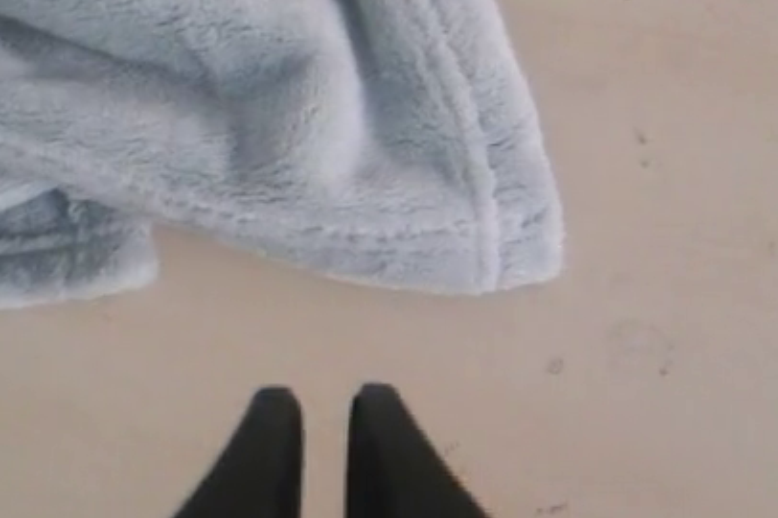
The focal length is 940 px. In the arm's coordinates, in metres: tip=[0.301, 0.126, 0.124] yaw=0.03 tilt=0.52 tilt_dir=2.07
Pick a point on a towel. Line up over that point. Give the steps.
Towel: at (58, 64)
Spot straight below the gripper: (443, 379)
Error right in the picture: about -0.100 m
Error up in the picture: about 0.082 m
Picture right, in the arm's axes = (cos(yaw), sin(yaw)) = (cos(0.03), sin(0.03)) = (1.000, 0.030)
Picture up, in the arm's axes = (-sin(yaw), cos(yaw)) = (-0.030, 1.000)
Move = error right * picture right + error up * picture up = -0.100 * (1.000, 0.030) + 0.082 * (-0.030, 1.000) = (-0.102, 0.079) m
New position = tip + move = (0.301, 0.126) + (-0.102, 0.079) = (0.199, 0.205) m
Distance to move = sqrt((-0.102)^2 + 0.079^2) = 0.129 m
Already lined up (within 0.02 m)? 0.129 >= 0.02, so no
